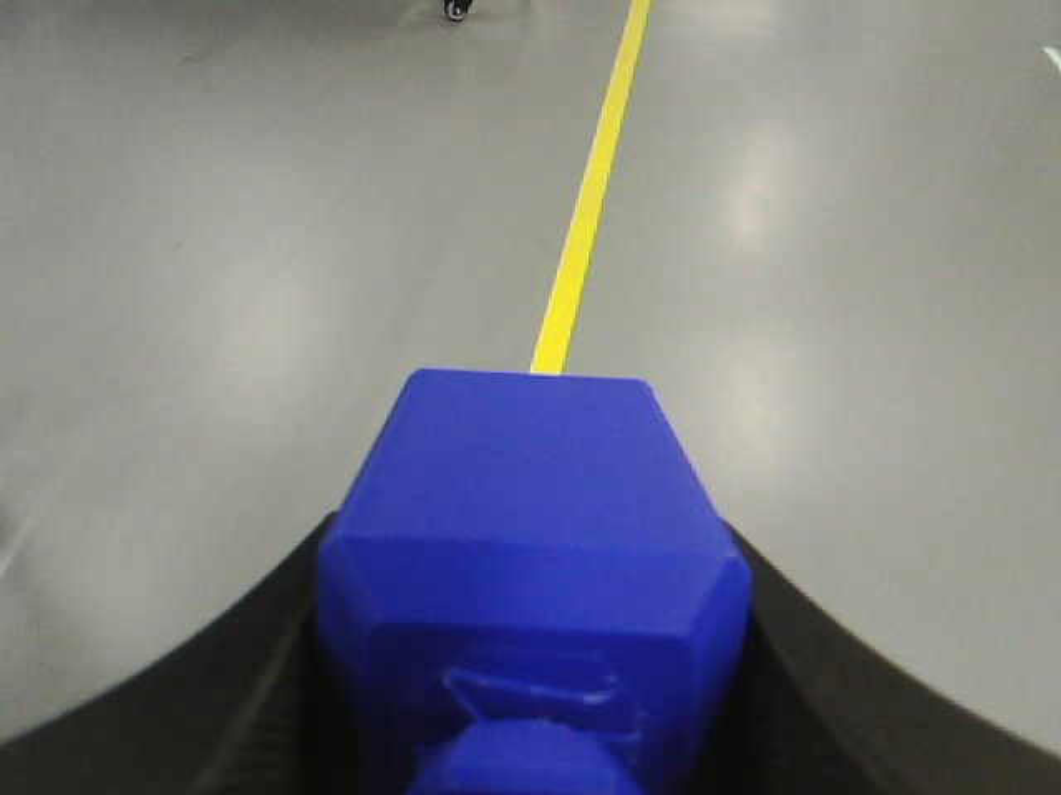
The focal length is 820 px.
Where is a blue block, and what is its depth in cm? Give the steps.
Position in the image: (532, 562)
Edge pixels: (319, 583), (748, 583)
Span in pixels = 748 − 319 = 429 px
Physical span ≈ 4.9 cm
Distance from the camera = focal length × physical span ÷ span in pixels = 820 × 4.9 ÷ 429 = 9.4 cm
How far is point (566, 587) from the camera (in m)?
0.092
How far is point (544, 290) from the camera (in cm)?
162.8
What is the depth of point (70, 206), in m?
1.696
